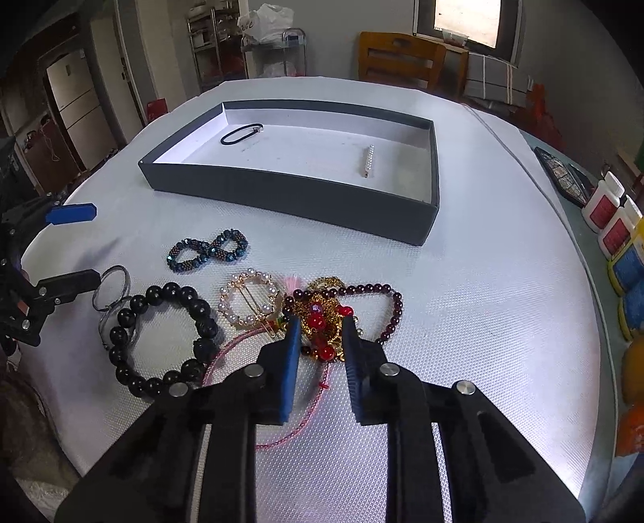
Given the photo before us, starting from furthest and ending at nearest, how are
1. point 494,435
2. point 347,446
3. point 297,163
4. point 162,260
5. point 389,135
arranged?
point 389,135
point 297,163
point 162,260
point 347,446
point 494,435

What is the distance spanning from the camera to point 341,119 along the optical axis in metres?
0.27

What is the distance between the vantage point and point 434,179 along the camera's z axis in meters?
0.17

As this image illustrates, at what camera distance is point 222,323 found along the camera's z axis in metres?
0.14

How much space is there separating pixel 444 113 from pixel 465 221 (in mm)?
311

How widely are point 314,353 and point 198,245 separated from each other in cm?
12.1

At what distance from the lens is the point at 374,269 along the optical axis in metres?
0.17

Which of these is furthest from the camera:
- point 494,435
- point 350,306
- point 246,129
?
point 246,129

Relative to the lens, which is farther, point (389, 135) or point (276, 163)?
point (389, 135)

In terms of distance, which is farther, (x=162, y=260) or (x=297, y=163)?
(x=297, y=163)

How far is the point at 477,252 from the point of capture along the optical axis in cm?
17.1

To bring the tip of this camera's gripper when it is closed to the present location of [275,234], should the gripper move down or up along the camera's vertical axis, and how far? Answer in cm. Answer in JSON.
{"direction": "up", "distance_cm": 5.9}

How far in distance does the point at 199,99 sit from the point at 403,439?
2.265 feet

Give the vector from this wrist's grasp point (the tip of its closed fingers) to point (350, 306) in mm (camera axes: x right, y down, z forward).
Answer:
(18, -10, 20)

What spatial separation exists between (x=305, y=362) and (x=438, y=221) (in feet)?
0.51

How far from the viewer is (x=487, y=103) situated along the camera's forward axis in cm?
70.4

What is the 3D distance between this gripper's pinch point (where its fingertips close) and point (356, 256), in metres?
0.06

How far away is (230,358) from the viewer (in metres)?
0.13

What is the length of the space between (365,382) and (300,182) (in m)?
0.13

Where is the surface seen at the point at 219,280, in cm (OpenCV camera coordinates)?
(-7.0, 1.2, 16.3)

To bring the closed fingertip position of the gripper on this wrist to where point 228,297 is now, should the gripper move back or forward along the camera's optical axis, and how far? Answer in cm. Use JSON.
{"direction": "forward", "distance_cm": 2.3}

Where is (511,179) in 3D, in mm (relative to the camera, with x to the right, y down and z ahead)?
(250, -110, 237)

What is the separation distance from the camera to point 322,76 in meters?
1.06

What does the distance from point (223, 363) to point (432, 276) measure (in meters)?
0.15

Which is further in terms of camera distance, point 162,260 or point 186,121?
point 186,121

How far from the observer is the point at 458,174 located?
9.22 inches

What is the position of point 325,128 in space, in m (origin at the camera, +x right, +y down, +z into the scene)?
(0.008, -0.174, 0.284)
